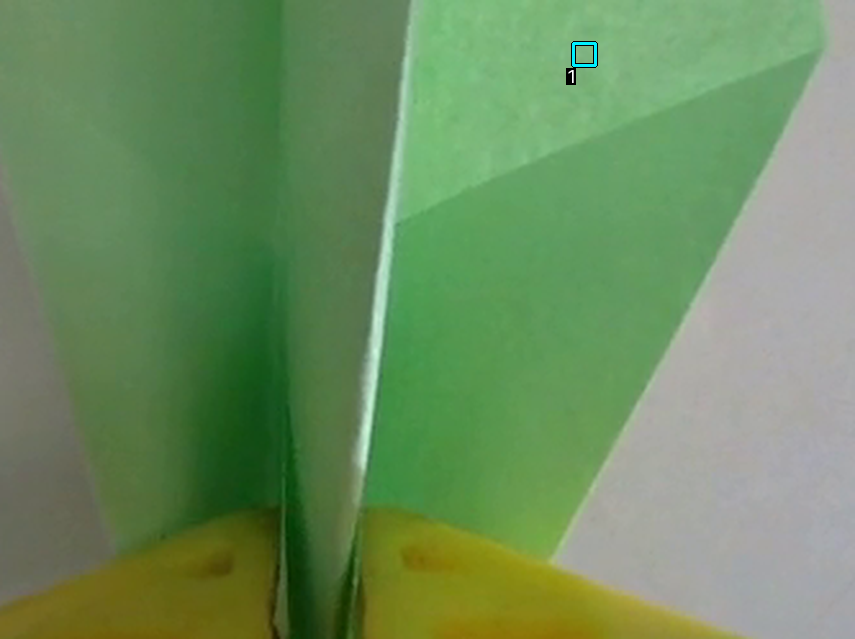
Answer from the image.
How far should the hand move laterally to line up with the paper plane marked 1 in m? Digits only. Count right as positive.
0.030
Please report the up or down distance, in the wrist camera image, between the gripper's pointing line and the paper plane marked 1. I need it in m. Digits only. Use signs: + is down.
-0.036
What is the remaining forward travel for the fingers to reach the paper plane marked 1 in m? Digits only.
0.040
